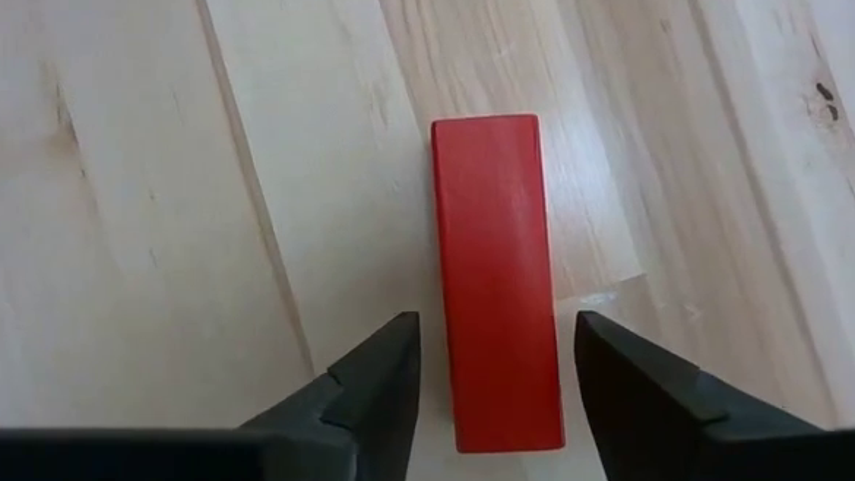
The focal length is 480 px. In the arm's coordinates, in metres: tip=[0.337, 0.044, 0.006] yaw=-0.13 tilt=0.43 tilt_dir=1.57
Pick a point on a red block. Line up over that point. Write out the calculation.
Red block: at (496, 303)
Spot straight below the gripper: (493, 333)
Offset right in the picture ≈ 0.000 m
Offset up in the picture ≈ 0.007 m
Picture right, in the arm's axes = (cos(yaw), sin(yaw)) = (cos(-0.13), sin(-0.13)) = (0.992, -0.130)
Picture up, in the arm's axes = (-sin(yaw), cos(yaw)) = (0.130, 0.992)
Move = offset right · picture right + offset up · picture up = 0.000 · (0.992, -0.130) + 0.007 · (0.130, 0.992) = (0.001, 0.007) m
Target = tip + move = (0.337, 0.044) + (0.001, 0.007) = (0.338, 0.051) m
Distance to move = √(0.001² + 0.007²) = 0.007 m
Lined up to begin with (within 0.02 m)? 0.007 < 0.02, so yes
